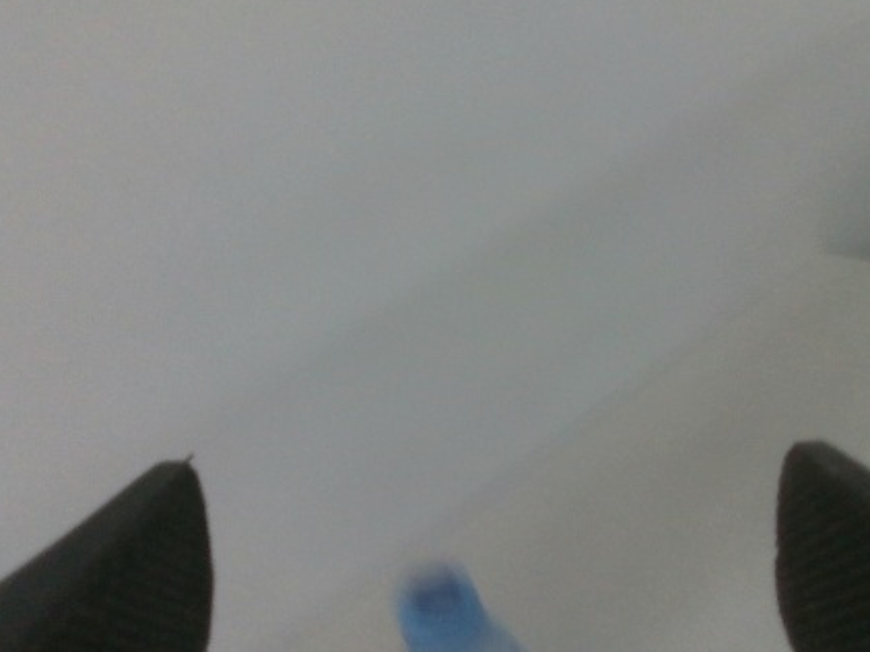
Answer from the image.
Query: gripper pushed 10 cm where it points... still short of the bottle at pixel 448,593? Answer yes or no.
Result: yes
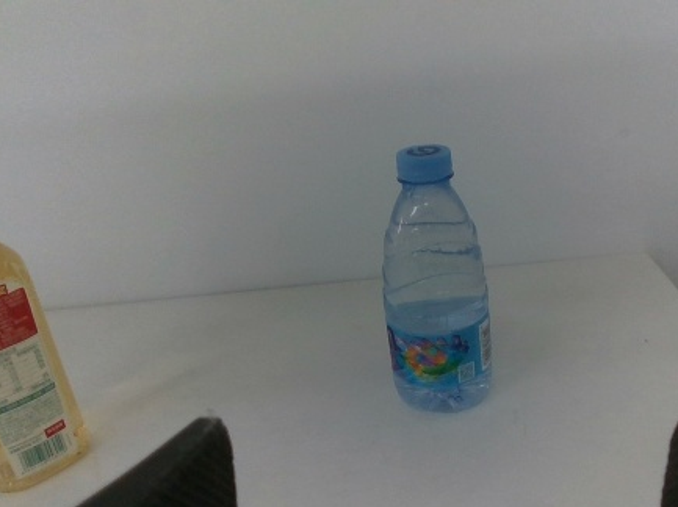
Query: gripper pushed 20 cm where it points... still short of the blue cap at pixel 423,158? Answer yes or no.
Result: yes
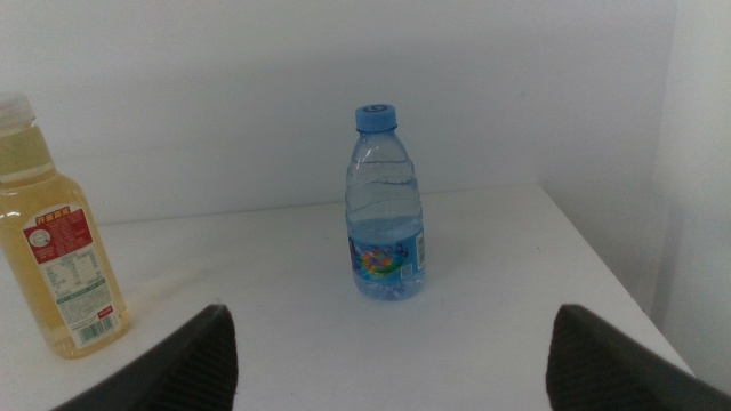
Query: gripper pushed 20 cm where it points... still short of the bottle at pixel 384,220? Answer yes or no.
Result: yes
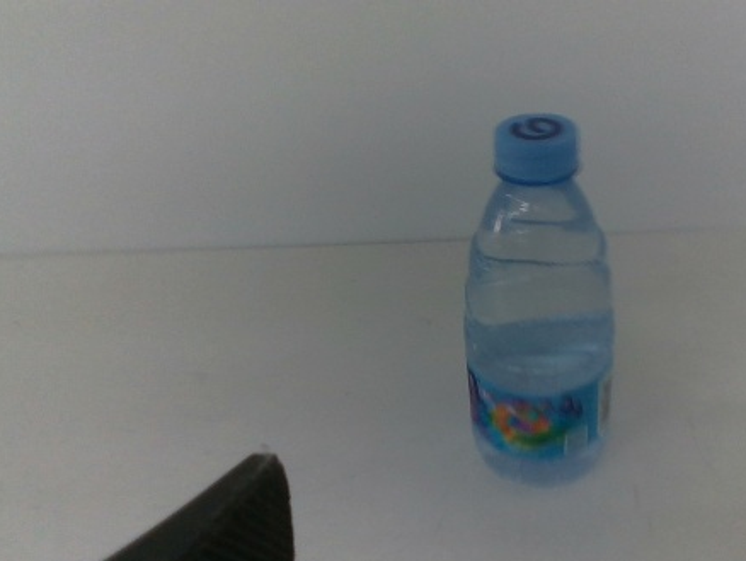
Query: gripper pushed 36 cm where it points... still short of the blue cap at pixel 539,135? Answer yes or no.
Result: no
